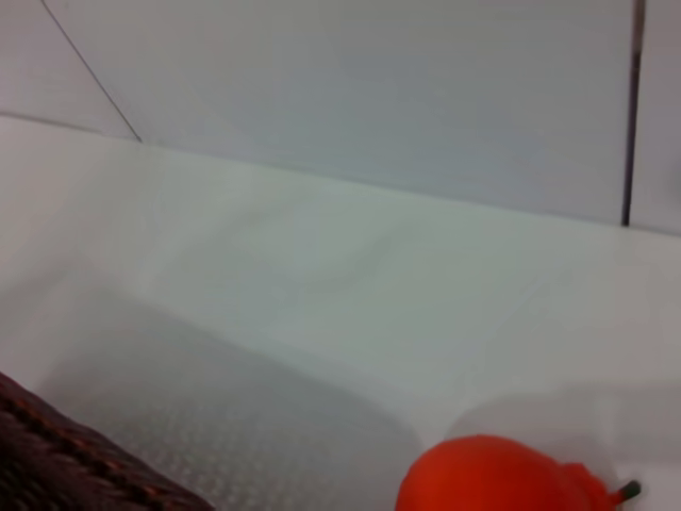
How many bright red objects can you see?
Just one.

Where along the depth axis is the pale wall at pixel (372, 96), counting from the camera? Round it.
37 centimetres

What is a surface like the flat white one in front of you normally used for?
It is normally used for setting things down on.

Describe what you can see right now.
I see a plain white surface meeting a pale, panelled wall with dark seams. A shiny red object with a small dark green tip is partly in view at the bottom, towards the right. Something dark and ribbed or woven-looking fills the bottom-left corner, and soft shadows fall across the surface.

